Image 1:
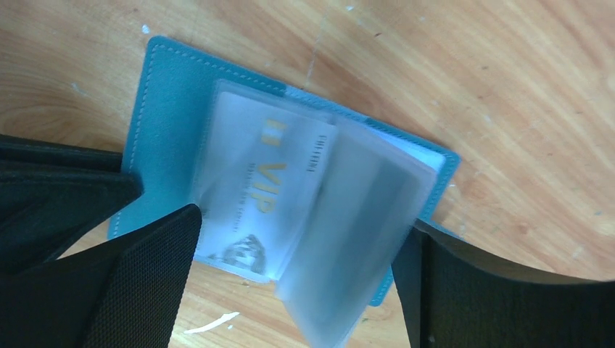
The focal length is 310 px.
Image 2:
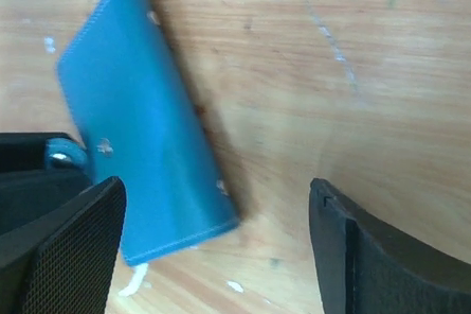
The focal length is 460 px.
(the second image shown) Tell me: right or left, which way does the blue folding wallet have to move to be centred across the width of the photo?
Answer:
right
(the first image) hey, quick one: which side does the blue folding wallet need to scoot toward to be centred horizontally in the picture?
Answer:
right
